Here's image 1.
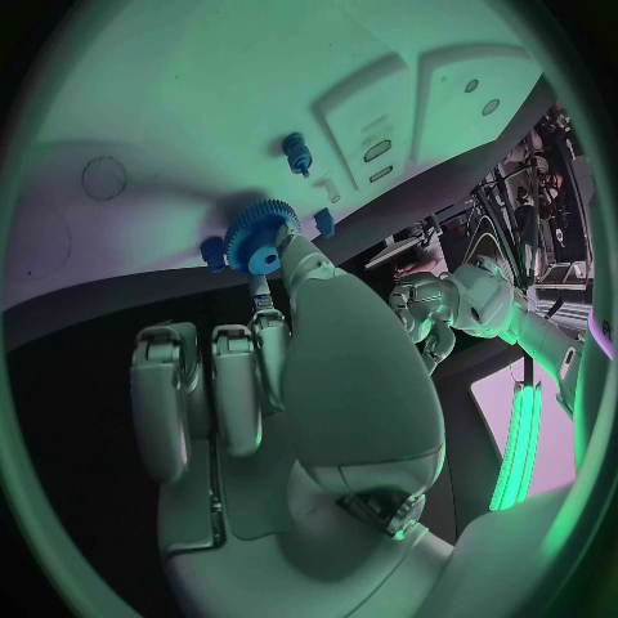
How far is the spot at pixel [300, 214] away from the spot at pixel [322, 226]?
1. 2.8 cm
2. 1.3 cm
1. 2.8 cm
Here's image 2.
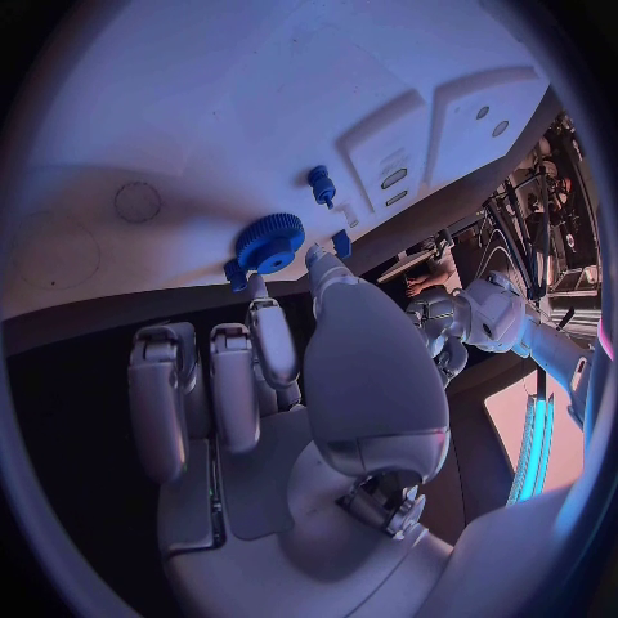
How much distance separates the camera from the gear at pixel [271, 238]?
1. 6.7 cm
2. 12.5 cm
2. 12.5 cm
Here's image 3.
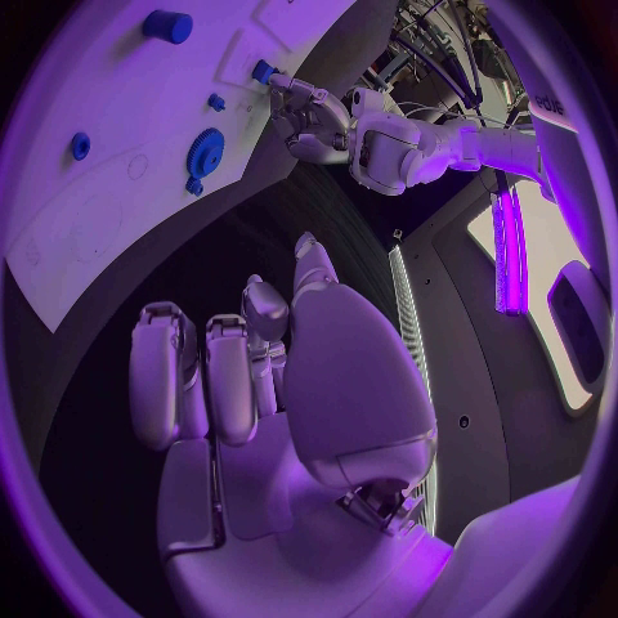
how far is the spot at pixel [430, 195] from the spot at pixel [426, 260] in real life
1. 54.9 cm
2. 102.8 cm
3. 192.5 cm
2. 102.8 cm
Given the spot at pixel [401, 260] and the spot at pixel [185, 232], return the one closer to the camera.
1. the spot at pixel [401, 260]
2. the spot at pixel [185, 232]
2. the spot at pixel [185, 232]
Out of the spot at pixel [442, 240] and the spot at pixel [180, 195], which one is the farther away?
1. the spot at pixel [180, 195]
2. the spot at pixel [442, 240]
2. the spot at pixel [442, 240]
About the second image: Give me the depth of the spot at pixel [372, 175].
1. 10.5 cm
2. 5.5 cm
1. 10.5 cm
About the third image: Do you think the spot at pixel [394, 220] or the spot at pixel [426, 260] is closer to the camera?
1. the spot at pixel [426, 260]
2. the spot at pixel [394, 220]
1. the spot at pixel [426, 260]
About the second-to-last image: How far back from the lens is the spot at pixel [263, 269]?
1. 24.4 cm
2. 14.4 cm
2. 14.4 cm
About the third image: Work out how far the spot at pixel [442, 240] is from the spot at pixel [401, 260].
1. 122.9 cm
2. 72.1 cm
2. 72.1 cm
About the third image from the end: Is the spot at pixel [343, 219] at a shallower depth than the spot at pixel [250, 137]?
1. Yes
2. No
2. No
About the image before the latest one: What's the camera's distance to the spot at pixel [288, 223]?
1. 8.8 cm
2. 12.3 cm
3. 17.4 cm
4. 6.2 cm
2. 12.3 cm
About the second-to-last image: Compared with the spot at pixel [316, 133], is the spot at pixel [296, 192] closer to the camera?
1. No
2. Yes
1. No
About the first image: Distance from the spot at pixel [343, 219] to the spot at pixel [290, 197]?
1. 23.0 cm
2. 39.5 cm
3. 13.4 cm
3. 13.4 cm
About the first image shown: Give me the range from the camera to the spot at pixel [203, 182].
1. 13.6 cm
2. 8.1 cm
2. 8.1 cm
